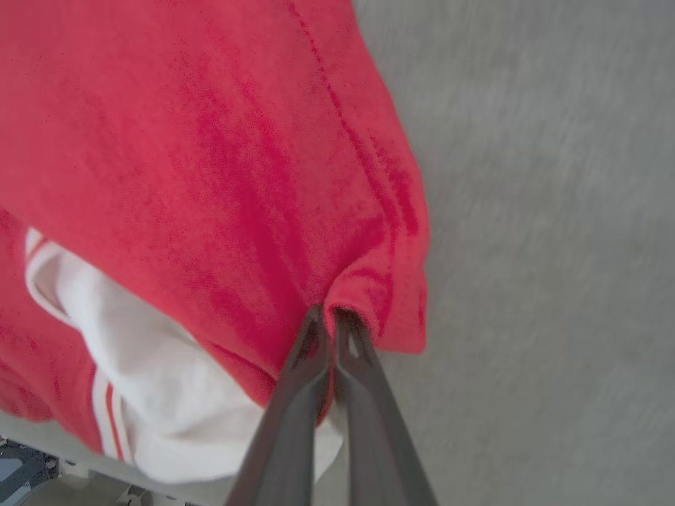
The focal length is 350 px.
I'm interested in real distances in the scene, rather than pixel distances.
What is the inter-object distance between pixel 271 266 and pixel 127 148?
0.06 meters

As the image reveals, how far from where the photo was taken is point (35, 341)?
13.0cm

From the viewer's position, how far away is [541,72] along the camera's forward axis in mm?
98

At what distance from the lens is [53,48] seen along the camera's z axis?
10.1cm

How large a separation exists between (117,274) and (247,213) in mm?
49

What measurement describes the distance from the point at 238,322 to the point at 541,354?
101 mm

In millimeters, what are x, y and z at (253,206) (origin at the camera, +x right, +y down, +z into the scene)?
(-27, -15, 109)

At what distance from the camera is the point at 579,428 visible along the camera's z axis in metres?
0.12

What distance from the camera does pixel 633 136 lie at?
10.1 cm

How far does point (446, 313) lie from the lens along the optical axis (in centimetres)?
11.8

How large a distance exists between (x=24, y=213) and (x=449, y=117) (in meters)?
0.14

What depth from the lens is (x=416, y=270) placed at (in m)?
0.11

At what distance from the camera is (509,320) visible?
4.58 inches

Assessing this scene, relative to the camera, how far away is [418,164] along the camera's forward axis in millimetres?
106

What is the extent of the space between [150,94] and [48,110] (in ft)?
0.12

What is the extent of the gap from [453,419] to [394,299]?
0.06 m

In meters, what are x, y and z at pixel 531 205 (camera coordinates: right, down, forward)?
(0.059, -0.014, 0.107)

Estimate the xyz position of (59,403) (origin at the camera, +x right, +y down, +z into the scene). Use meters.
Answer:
(-0.113, 0.062, 0.133)
